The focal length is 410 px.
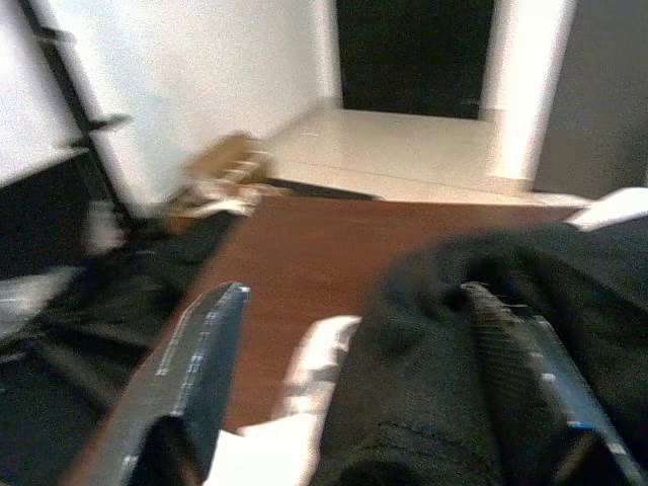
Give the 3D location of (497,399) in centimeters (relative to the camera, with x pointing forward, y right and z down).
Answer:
(8.5, 3.5, 3.3)

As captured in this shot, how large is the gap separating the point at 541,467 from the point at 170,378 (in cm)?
6.6

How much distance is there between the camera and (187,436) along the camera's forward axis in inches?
2.64

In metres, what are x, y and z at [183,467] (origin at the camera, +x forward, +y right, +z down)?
(0.070, -0.024, 0.038)

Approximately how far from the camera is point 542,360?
7.7cm

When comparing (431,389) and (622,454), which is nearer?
(622,454)

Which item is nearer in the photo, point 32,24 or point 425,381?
point 425,381

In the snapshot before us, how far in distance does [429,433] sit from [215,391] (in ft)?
0.152

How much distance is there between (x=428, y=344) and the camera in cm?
10.8

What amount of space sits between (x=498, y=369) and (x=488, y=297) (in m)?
0.018

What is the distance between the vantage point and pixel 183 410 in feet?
0.214

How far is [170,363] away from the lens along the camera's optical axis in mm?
74

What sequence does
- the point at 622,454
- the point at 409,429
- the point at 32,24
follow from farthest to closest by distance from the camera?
the point at 32,24
the point at 409,429
the point at 622,454

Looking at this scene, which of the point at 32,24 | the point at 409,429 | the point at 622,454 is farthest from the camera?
the point at 32,24

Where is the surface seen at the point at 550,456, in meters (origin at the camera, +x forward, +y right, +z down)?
(0.069, 0.037, 0.036)

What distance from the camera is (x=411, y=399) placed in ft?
0.320

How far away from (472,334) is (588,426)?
33 mm

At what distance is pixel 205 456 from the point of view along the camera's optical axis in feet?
0.240

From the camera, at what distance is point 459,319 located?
108mm

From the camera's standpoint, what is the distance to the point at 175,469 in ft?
0.228
